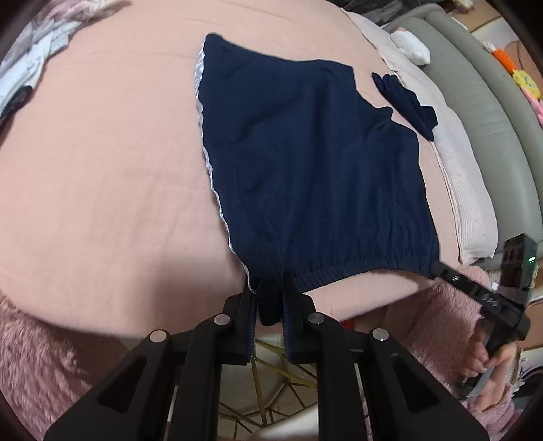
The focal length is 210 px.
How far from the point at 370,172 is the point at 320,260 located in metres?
0.121

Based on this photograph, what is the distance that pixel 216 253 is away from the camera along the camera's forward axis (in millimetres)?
137

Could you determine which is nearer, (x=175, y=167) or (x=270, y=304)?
(x=270, y=304)

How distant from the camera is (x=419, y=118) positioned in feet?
1.246

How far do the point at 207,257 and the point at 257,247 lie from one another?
0.034 m

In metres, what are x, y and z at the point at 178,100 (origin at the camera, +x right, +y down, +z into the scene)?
(-0.079, -0.110, 0.148)

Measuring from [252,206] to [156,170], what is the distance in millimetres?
74

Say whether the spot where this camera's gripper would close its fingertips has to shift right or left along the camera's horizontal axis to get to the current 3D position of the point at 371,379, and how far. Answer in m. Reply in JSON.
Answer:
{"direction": "right", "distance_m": 0.035}

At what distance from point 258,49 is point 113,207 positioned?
264 mm

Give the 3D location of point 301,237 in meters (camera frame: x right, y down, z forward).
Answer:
(0.023, 0.008, 0.147)

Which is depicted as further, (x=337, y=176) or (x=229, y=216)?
(x=337, y=176)

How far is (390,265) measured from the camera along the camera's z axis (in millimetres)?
187

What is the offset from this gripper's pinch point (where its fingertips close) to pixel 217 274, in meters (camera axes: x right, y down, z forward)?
(-0.034, -0.003, 0.003)

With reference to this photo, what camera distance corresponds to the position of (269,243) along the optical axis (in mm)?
134

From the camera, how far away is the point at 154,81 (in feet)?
0.462

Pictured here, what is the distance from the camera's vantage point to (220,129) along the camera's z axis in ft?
0.494

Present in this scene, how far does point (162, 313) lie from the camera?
4.43 inches

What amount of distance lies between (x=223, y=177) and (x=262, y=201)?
32 mm

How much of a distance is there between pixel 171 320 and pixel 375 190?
218 millimetres

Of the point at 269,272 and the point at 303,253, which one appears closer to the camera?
the point at 269,272

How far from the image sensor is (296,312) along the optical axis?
3.19 inches

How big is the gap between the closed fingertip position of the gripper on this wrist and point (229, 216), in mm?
48

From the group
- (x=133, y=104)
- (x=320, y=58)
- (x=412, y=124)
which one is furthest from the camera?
(x=412, y=124)

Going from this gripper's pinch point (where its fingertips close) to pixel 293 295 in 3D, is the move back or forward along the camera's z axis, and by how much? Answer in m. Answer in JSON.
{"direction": "back", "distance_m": 0.038}

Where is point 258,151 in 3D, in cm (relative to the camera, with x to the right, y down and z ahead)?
(-0.8, -5.6, 15.3)

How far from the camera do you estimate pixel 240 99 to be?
16.1 centimetres

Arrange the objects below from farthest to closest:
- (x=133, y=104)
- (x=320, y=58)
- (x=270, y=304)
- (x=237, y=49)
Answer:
(x=320, y=58), (x=237, y=49), (x=133, y=104), (x=270, y=304)
